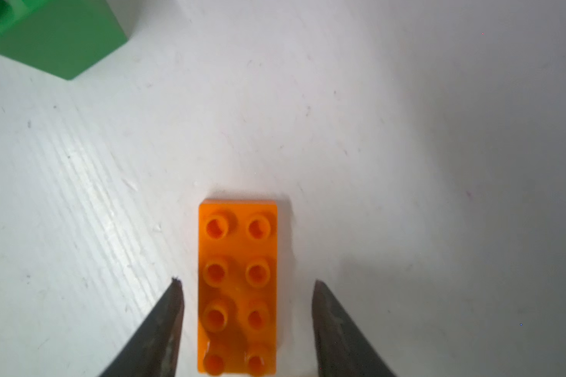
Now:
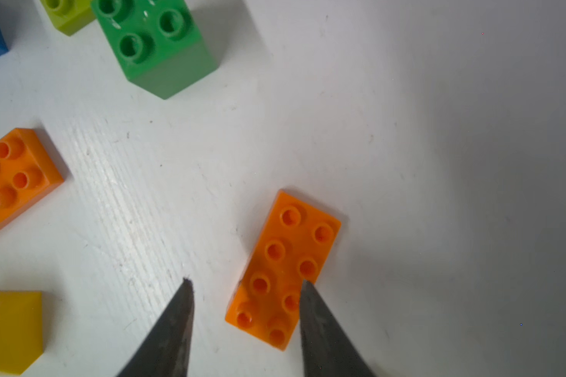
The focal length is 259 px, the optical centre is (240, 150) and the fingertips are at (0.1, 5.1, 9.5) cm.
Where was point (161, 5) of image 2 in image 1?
out of view
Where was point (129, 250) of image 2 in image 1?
[38, 258]
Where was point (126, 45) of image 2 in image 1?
out of view
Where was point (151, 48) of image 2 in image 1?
[5, 5]
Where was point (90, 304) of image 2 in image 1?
out of view
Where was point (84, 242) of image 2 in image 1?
out of view
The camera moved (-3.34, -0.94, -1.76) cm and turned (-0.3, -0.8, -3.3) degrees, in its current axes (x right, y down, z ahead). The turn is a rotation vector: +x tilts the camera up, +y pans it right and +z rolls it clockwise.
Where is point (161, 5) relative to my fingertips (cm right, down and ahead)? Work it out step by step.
In image 1: out of view, so can't triangulate
Depth: about 9.4 cm
Right of the camera: about -2.9 cm
Down from the camera: about -4.9 cm
From the fingertips = (right, down, depth) - fingertips = (-2.9, -4.9, 9.4) - (0.1, 5.1, 9.5) = (-3.0, -10.0, -0.1) cm
Between the fingers? no
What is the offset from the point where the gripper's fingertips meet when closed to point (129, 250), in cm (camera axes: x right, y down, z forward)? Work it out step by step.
In image 1: (38, 258)
Lens distortion: small
With the camera's turn undone = (38, 258) rotated by (0.3, 0.8, 3.3) degrees = (38, 244)
Disparity in x = 38 - 129 = -91 px
Pixels from centre = 38 - 240 = -202 px
Depth = (focal length * move right - pixels from centre * move ahead) / disparity = (259 * (-3.34) - (-202) * (-1.76)) / (-91) = (-865.06 - 355.52) / (-91) = -1220.58 / (-91) = 13.4 cm
Right of the camera: about -5.7 cm
Down from the camera: about 4.9 cm
From the fingertips = (right, down, depth) - fingertips = (-5.7, 4.9, 13.4) - (0.1, 5.1, 9.5) = (-5.8, -0.2, 3.9) cm
Between the fingers? no
